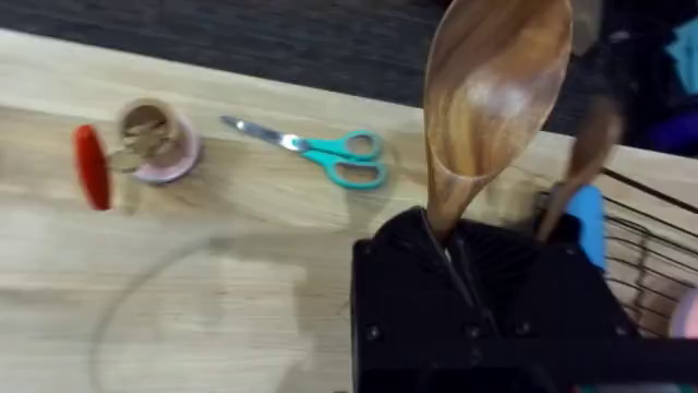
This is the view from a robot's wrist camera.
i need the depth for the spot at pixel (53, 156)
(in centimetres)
42.6 centimetres from the camera.

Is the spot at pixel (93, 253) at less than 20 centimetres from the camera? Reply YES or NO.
NO.

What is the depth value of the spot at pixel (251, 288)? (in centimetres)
The camera is 43.9 centimetres from the spot at pixel (251, 288).

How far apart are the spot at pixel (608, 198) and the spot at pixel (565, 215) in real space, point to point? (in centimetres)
Roughly 24.0 centimetres in a straight line.

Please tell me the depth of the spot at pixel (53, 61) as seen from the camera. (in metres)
Looks like 0.452 metres.

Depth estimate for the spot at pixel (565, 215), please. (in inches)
Its depth is about 16.0 inches.

